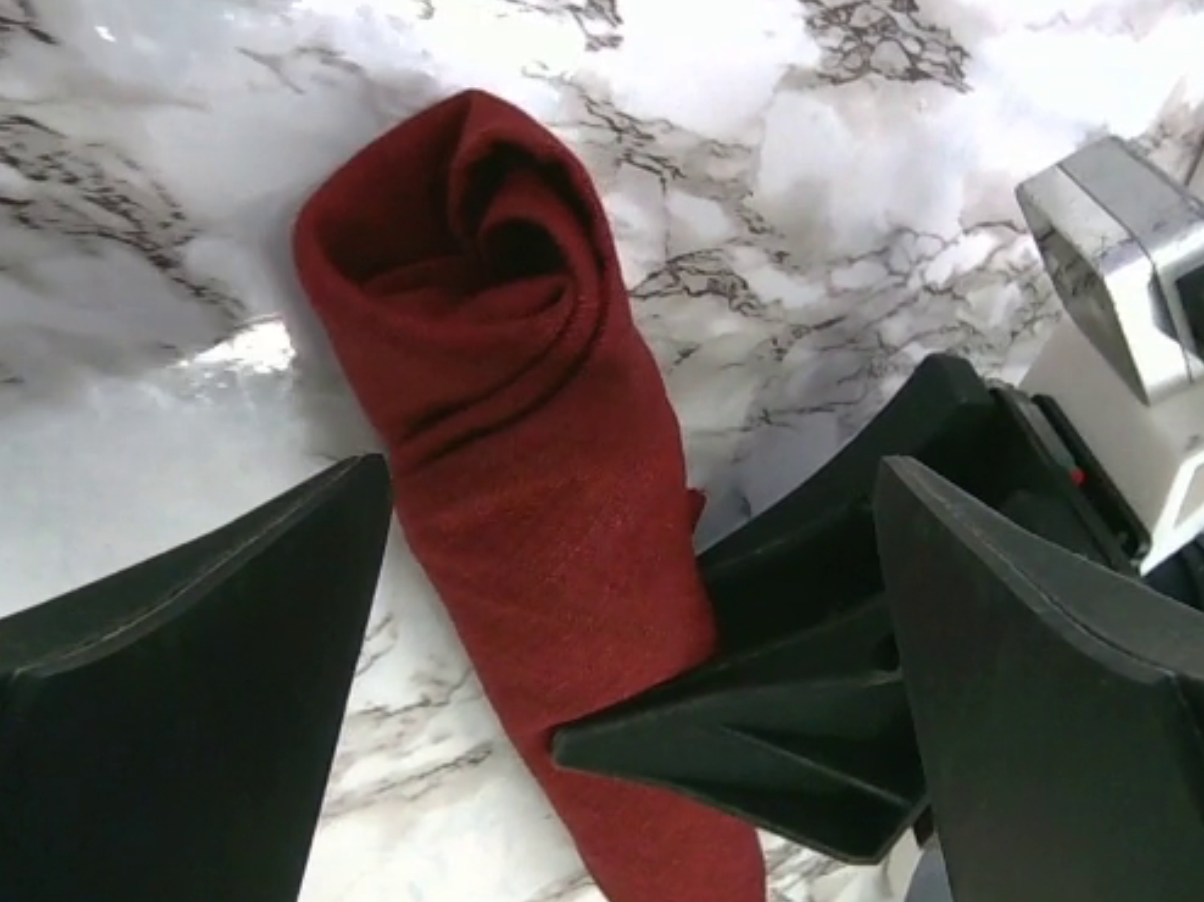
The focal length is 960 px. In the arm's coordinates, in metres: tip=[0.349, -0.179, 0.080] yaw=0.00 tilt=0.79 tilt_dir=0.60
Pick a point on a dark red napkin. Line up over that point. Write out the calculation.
Dark red napkin: at (454, 252)
Spot straight below the gripper: (522, 405)
Error right in the image ≈ 0.000 m
Error up in the image ≈ 0.023 m
Image right, in the arm's axes = (cos(yaw), sin(yaw)) = (cos(0.00), sin(0.00)) = (1.000, 0.000)
Image up, in the arm's axes = (-sin(yaw), cos(yaw)) = (0.000, 1.000)
Move = error right × image right + error up × image up = 0.000 × (1.000, 0.000) + 0.023 × (0.000, 1.000) = (0.000, 0.023) m
New position = tip + move = (0.349, -0.179) + (0.000, 0.023) = (0.349, -0.156) m
Distance to move = √(0.000² + 0.023²) = 0.023 m
Lined up to begin with (within 0.02 m)? 0.023 ≥ 0.02, so no
